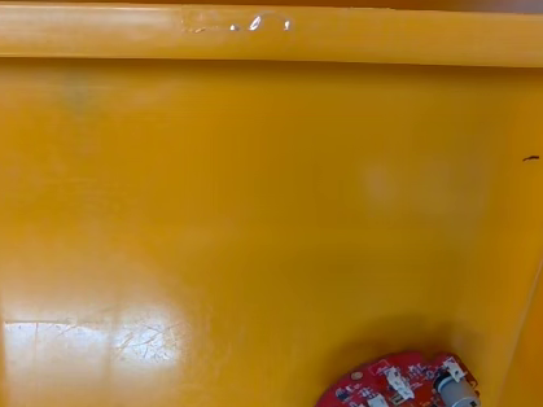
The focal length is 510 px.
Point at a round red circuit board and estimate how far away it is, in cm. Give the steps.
Location: (395, 402)
Edges: (314, 406), (480, 400)
Span in the image = sqrt((480 - 314)^2 + (406 - 400)^2) = 166 px
Real span: about 8.2 cm
Depth = focal length * real span / span in the image = 510 * 8.2 / 166 = 25.2 cm
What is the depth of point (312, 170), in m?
0.230
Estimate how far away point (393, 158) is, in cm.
22.9
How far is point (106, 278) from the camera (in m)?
0.249
